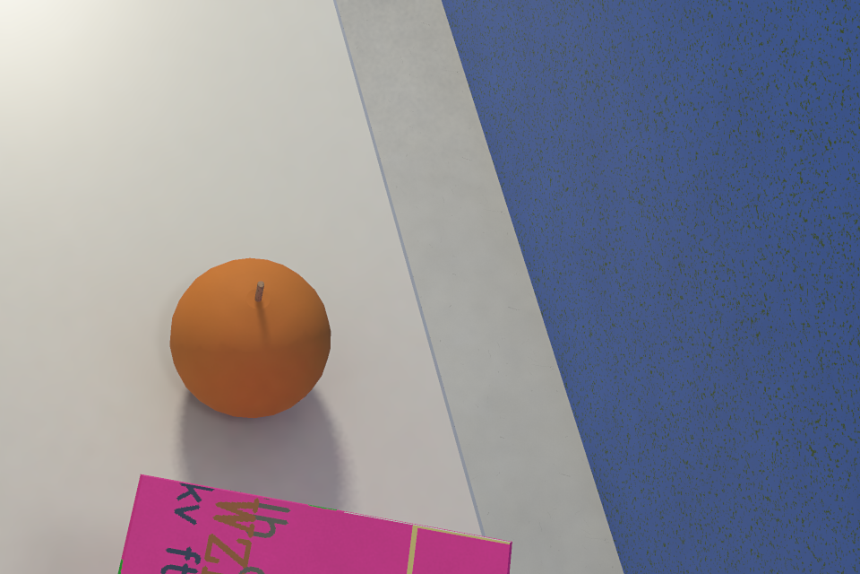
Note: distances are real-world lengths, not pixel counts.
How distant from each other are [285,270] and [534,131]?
0.810 metres

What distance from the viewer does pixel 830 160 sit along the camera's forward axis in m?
0.973

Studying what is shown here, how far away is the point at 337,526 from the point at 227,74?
0.332 m

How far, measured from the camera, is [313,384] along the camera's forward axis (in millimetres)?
639

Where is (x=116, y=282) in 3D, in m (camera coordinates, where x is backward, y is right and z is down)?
(-0.680, -0.123, -0.002)

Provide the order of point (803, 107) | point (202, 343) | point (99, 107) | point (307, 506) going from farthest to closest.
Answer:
point (803, 107) > point (99, 107) > point (202, 343) > point (307, 506)

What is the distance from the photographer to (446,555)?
46.1 cm

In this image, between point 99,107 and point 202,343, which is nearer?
point 202,343

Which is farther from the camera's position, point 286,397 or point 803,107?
point 803,107

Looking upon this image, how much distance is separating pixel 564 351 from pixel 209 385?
31.99 inches

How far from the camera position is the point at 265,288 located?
24.66 inches

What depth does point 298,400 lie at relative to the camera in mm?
641

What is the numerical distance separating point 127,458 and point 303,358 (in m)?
0.078

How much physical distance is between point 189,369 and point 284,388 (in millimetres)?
35

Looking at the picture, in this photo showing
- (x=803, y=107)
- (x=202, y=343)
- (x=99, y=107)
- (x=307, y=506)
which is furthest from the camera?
(x=803, y=107)

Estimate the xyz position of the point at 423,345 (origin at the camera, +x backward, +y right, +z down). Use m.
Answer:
(-0.691, -0.003, 0.023)

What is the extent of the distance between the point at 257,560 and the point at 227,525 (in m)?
0.012

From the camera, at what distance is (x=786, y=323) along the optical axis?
41.14 inches

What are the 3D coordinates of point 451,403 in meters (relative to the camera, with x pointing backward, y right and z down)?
(-1.396, 0.018, 0.094)

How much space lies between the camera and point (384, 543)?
45.9cm

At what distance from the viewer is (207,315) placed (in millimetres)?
621

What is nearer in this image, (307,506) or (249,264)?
(307,506)

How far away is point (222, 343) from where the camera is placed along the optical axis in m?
0.617
